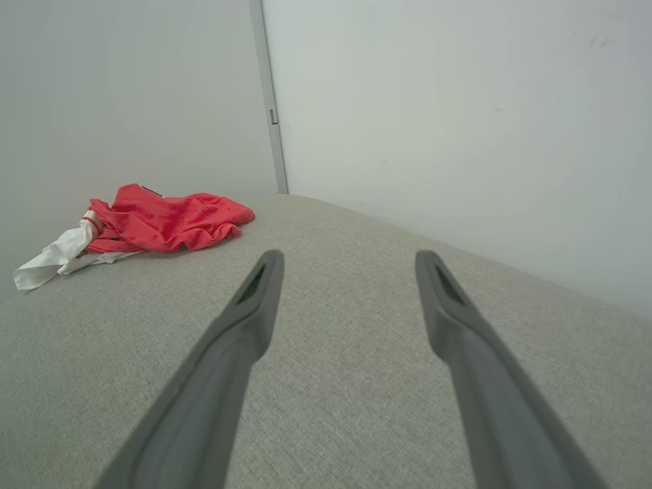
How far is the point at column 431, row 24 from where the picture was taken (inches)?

19.9

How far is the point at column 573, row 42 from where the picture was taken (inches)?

15.2

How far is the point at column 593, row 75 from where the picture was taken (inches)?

15.1

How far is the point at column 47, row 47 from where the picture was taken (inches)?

21.9

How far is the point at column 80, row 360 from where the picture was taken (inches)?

12.2

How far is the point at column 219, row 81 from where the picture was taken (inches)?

29.2

